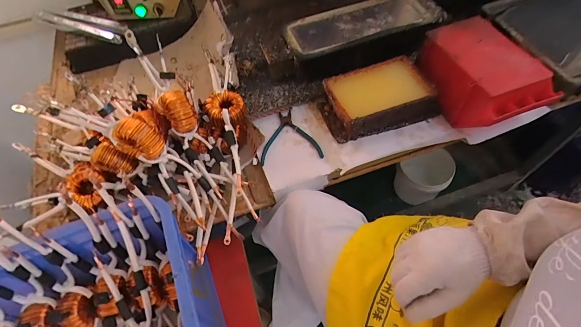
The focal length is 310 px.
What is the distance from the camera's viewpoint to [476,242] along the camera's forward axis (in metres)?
0.350

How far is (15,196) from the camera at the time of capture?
1133 millimetres

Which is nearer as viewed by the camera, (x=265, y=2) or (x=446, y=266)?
(x=446, y=266)

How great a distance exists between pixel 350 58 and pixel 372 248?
0.432 m

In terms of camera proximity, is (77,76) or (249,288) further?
(77,76)

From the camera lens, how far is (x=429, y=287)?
0.348 metres

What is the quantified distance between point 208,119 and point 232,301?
35.5 centimetres

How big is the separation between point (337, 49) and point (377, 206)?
92.2 cm

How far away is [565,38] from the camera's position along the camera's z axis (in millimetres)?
650

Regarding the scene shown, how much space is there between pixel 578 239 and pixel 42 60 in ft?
4.491

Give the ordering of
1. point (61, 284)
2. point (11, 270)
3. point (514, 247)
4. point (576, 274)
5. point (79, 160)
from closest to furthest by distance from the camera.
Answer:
1. point (576, 274)
2. point (514, 247)
3. point (11, 270)
4. point (61, 284)
5. point (79, 160)

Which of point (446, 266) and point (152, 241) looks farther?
point (152, 241)

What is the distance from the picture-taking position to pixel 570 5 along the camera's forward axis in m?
0.666

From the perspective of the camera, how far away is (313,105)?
71.2 centimetres

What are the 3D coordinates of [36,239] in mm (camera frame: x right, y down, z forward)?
(-361, 108, 445)

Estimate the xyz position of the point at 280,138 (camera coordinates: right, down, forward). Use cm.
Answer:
(-2.1, -5.3, 66.6)

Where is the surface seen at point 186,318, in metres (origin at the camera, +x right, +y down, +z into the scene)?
(-0.127, 0.190, 0.382)

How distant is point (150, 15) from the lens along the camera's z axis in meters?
0.868

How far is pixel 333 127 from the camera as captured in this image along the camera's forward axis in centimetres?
66.8

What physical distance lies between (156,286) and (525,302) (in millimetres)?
509

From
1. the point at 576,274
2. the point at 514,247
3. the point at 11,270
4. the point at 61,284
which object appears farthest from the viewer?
the point at 61,284

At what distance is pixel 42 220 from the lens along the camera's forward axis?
23.17 inches

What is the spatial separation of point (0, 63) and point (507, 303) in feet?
4.683
